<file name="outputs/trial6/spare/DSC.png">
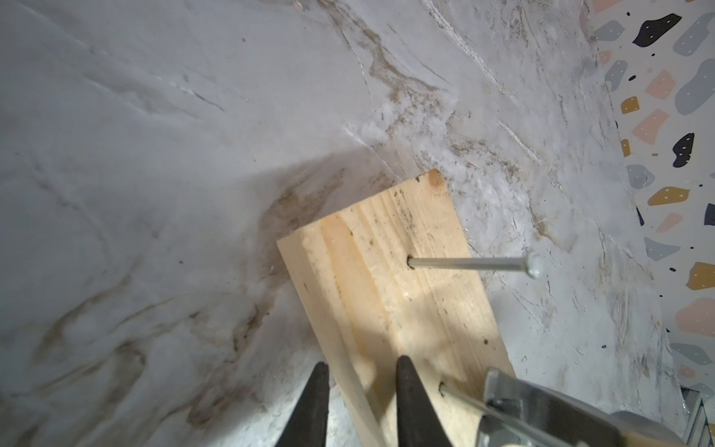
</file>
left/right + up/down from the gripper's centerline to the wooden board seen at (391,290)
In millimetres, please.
15 mm right and 25 mm up, then it's aligned.

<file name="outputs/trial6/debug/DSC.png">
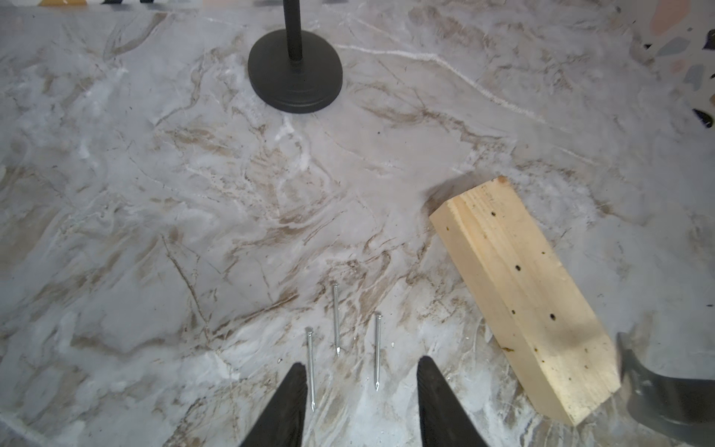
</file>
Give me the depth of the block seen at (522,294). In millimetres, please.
224 mm.

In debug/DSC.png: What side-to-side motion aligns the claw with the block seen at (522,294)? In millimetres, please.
Maybe 151 mm right.

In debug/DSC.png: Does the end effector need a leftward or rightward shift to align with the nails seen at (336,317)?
For the nails seen at (336,317), it's left.

